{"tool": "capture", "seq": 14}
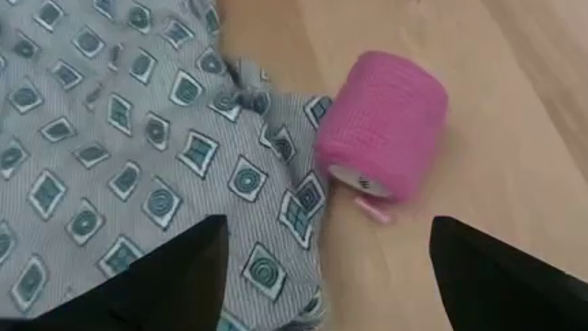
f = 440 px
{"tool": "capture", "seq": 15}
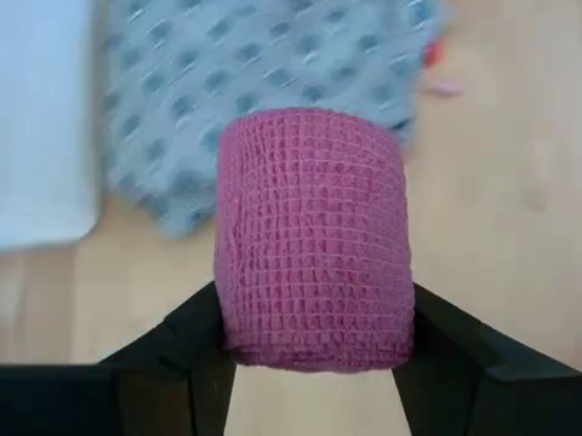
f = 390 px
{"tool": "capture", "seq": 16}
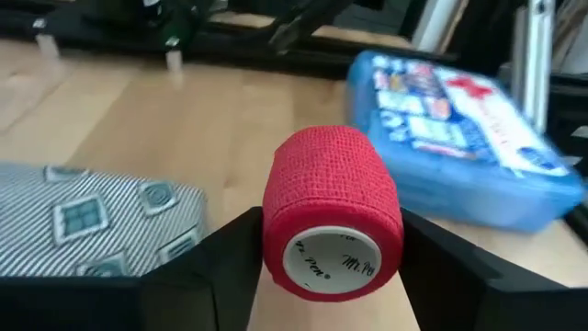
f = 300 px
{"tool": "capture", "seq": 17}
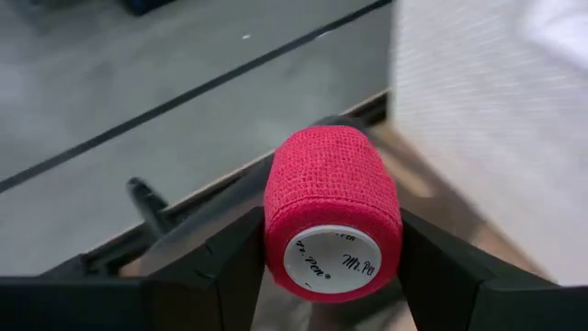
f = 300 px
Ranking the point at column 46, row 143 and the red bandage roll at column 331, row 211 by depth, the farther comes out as the point at column 46, row 143.
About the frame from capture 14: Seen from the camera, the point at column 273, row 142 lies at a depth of 8.0 in.
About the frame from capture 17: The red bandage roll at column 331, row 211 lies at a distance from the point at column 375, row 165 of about 1.1 in.
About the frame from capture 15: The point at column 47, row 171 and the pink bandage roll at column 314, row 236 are 9.2 in apart.
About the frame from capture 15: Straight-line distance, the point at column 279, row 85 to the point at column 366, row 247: 7.2 in.
